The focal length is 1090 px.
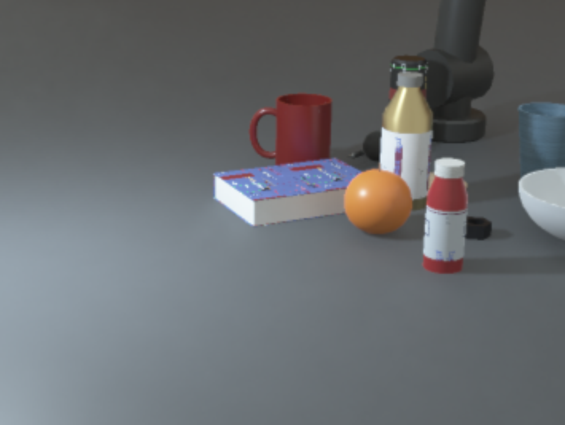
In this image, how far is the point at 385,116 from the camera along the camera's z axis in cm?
133.2

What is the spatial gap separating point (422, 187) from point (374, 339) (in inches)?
15.32

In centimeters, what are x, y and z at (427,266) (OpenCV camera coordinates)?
(15.5, 5.8, 116.6)

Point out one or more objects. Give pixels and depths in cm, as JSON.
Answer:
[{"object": "bottle", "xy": [408, 137], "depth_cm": 132.1}, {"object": "mug", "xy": [296, 129], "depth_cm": 143.6}, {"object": "book", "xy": [285, 191], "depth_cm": 130.9}, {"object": "cup", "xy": [546, 136], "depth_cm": 141.1}]

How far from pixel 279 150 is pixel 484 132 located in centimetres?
39.1

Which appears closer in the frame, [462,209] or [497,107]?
[462,209]

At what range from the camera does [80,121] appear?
1.748m

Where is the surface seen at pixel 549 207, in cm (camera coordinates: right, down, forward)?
(29.5, -0.5, 120.8)

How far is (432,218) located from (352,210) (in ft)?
0.418

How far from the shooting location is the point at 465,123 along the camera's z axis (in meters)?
1.649

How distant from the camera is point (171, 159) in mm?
1549

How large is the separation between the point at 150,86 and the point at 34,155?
0.481 metres

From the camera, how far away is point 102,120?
176.0cm

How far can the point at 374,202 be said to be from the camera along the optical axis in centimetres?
123.0

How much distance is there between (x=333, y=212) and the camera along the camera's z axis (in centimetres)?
133.2

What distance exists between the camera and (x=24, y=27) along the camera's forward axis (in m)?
2.600
